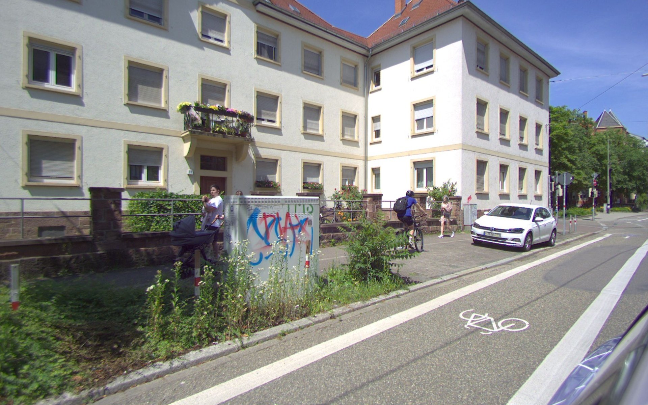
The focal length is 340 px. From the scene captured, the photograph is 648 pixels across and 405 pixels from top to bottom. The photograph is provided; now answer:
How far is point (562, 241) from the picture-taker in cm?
1307

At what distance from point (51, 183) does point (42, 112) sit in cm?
222

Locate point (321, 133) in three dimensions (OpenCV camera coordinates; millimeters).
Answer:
(73, -3377, 18017)

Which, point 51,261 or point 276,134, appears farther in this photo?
point 276,134

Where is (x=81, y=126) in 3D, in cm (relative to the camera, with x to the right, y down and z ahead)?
(-812, -236, 1141)

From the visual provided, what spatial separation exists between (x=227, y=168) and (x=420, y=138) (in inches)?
389

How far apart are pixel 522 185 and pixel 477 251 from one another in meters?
13.6

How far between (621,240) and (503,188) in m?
6.14

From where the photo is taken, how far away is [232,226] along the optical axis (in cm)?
463

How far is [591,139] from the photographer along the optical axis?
55208mm

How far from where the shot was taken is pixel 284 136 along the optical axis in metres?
16.6

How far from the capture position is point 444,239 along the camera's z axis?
12.3 metres

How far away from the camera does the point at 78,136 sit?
11.3m

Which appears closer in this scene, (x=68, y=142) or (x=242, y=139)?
(x=68, y=142)

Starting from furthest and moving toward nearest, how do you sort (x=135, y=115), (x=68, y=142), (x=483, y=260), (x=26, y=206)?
(x=135, y=115), (x=68, y=142), (x=26, y=206), (x=483, y=260)

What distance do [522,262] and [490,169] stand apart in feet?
32.9

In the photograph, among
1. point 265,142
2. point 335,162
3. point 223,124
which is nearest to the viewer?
point 223,124

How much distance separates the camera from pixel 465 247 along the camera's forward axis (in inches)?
411

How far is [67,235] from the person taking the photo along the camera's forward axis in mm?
6615

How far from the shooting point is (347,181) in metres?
19.6

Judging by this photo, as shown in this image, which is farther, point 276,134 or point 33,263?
point 276,134

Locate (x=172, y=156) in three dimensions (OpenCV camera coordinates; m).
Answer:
(-5.82, -1.62, 13.27)

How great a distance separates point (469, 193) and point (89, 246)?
1514 centimetres
